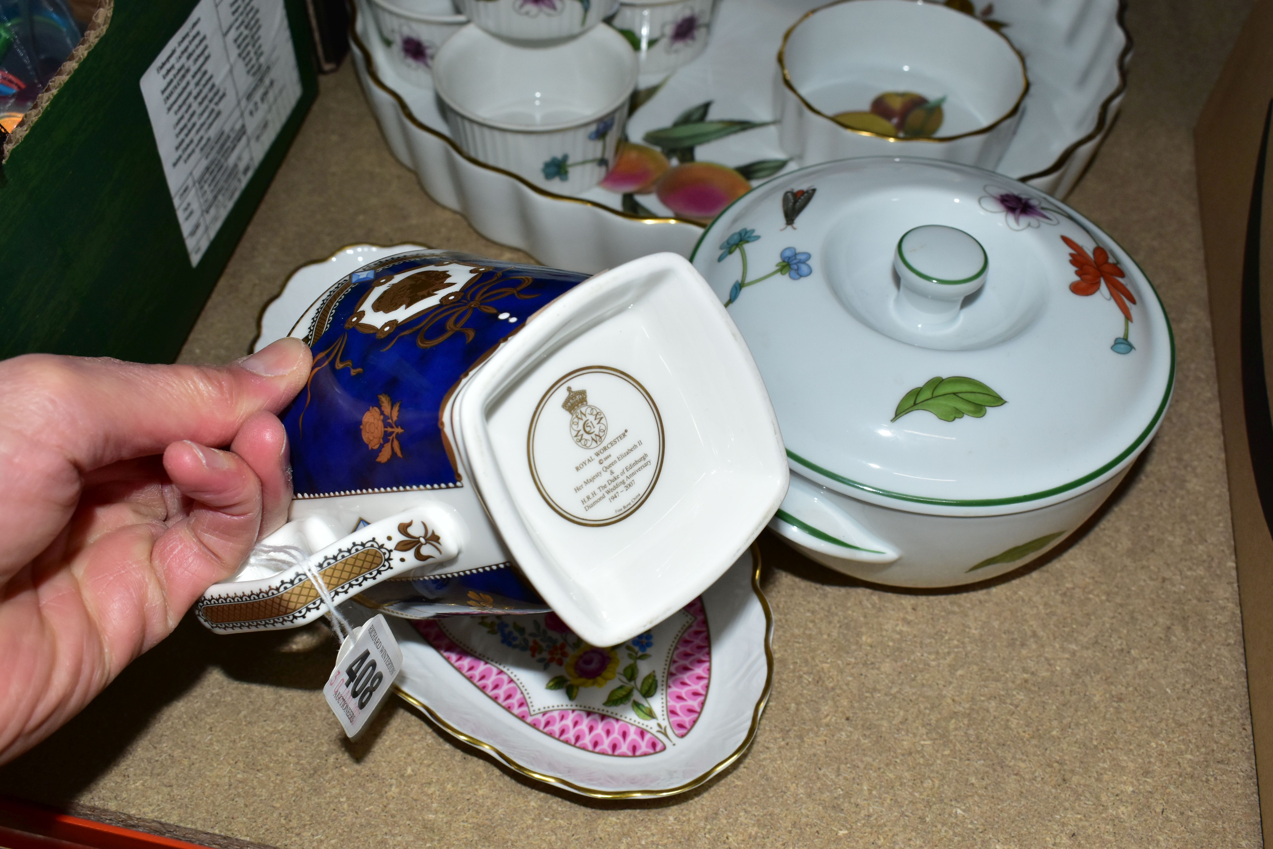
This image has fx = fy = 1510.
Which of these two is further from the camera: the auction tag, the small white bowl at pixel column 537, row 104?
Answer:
small white bowl
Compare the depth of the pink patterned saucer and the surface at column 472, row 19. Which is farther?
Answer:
surface at column 472, row 19
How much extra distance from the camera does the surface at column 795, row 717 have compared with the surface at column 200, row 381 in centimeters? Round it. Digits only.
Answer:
8
